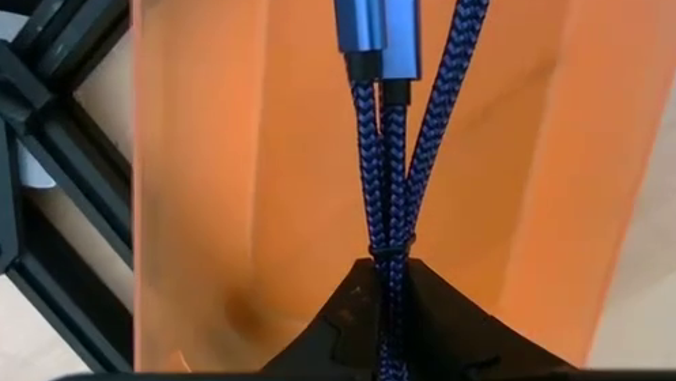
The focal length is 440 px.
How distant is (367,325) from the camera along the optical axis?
7.0cm

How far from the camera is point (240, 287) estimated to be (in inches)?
7.64

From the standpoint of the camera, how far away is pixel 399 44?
0.083 meters

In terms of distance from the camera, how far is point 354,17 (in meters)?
0.080

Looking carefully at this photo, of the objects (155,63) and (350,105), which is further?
(350,105)

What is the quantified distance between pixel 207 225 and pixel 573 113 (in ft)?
0.463

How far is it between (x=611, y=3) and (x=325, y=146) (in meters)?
0.110

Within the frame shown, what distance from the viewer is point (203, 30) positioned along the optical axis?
151 millimetres

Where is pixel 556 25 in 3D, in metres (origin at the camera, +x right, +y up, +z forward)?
(0.075, 0.056, 0.148)

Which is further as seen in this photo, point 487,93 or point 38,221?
point 38,221

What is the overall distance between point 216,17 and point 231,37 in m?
0.010

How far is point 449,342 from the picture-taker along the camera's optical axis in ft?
0.213

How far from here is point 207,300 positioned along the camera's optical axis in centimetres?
17.7

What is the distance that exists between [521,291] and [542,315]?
0.012 m

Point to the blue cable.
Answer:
(386, 161)

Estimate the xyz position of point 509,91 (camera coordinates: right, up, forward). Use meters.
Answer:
(0.061, 0.035, 0.156)

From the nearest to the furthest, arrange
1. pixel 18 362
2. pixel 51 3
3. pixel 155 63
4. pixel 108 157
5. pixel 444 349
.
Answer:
pixel 444 349 < pixel 155 63 < pixel 51 3 < pixel 108 157 < pixel 18 362

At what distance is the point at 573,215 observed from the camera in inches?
6.25
